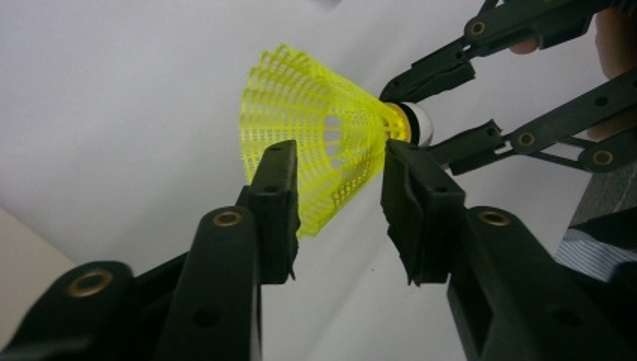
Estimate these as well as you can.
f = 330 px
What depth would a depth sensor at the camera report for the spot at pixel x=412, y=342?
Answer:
22.5 cm.
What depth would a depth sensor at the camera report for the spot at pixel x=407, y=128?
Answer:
13.6 cm.
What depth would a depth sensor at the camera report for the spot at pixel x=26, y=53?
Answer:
21.3 cm.
